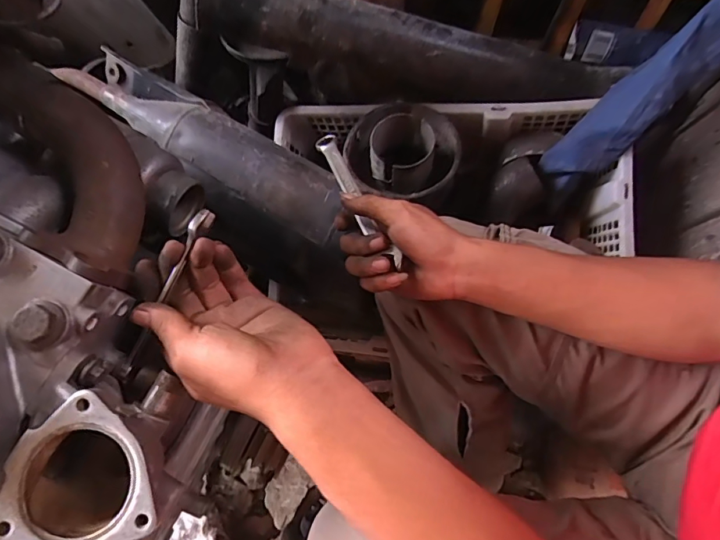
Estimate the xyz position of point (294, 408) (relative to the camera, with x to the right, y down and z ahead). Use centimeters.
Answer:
(-3.5, 7.5, 24.3)

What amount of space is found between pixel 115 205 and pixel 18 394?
124mm

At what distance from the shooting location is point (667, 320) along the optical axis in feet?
1.21

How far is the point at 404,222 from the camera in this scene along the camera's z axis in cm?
36.7

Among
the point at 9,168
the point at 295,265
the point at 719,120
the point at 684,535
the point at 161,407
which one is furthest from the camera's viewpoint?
the point at 719,120

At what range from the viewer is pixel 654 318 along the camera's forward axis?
36.9cm

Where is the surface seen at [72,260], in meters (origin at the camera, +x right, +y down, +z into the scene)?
(-0.169, -0.006, 0.266)

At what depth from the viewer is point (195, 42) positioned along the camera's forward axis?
59.2 centimetres

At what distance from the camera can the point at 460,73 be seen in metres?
0.57

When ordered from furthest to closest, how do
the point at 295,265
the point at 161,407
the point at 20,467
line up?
the point at 295,265 > the point at 161,407 > the point at 20,467

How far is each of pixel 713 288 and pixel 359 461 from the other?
0.33m

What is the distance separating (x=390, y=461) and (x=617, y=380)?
0.30 metres

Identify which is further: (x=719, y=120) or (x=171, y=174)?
(x=719, y=120)

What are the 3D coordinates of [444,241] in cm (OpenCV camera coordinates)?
(6.8, -2.3, 36.7)

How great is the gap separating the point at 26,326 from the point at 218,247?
0.360ft

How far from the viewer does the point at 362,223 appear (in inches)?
16.40

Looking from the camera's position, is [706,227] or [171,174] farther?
[706,227]

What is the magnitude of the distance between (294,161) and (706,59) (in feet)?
1.51

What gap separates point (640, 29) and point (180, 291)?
69.2 centimetres

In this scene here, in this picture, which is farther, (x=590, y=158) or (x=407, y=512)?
(x=590, y=158)

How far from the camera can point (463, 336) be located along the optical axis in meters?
0.44

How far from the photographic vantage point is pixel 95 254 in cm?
29.0

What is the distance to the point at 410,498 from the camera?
0.787ft
